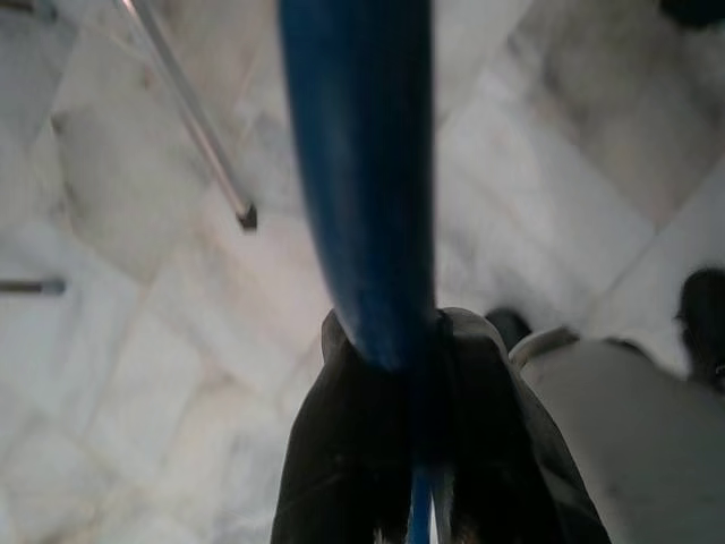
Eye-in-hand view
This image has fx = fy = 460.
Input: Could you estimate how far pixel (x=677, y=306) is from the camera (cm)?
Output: 58 centimeters.
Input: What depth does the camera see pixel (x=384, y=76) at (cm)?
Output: 6 centimeters.
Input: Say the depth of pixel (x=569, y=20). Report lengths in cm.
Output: 60 centimeters.
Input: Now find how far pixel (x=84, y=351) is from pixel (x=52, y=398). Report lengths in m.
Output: 0.12 meters.
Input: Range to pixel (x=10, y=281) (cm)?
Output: 77 centimeters.
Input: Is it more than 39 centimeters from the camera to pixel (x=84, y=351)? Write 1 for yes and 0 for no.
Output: 1
